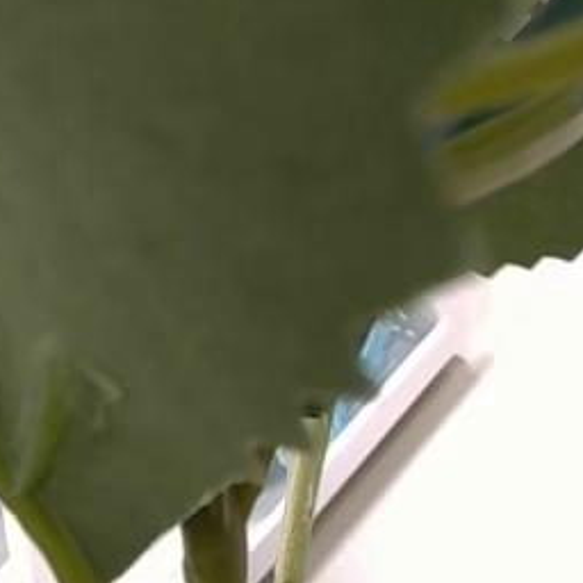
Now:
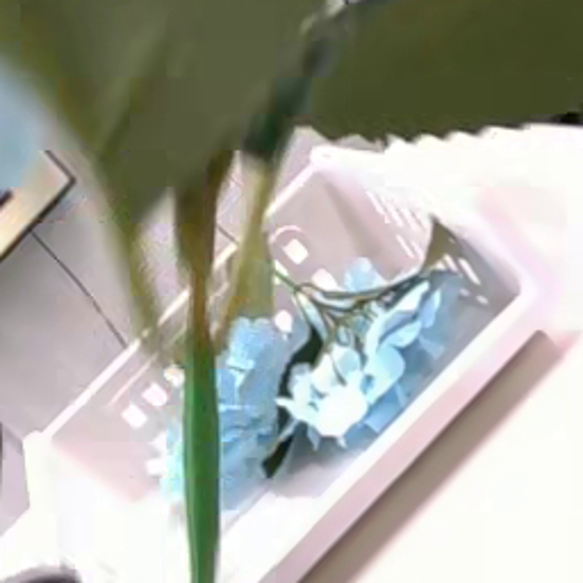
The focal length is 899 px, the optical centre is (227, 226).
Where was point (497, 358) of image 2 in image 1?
[419, 382]
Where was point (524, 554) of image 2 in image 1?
[442, 550]
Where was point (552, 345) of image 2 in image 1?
[468, 368]
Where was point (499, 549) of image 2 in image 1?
[422, 549]
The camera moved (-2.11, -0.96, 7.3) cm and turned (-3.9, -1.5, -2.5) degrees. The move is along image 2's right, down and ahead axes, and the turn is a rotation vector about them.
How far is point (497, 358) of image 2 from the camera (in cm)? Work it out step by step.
Match in image 1: (419, 382)
Lens distortion: small
Without the rotation = (419, 382) rotated by (3.9, 1.5, 2.5) degrees = (436, 329)
Disparity in x = 436 - 497 = -61 px
Pixels from centre = 436 - 227 = 209 px
Depth = (focal length · move right - pixels from centre · move ahead) / disparity = (899 · (-2.11) - 209 · 7.3) / (-61) = (-1896.89 - 1525.7) / (-61) = -3422.59 / (-61) = 56.1 cm
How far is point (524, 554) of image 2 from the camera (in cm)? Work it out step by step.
Match in image 1: (442, 550)
Lens distortion: small
Without the rotation = (442, 550) rotated by (3.9, 1.5, 2.5) degrees = (449, 494)
Disparity in x = 449 - 524 = -75 px
Pixels from centre = 449 - 227 = 222 px
Depth = (focal length · move right - pixels from centre · move ahead) / disparity = (899 · (-2.11) - 222 · 7.3) / (-75) = (-1896.89 - 1620.6) / (-75) = -3517.49 / (-75) = 46.9 cm
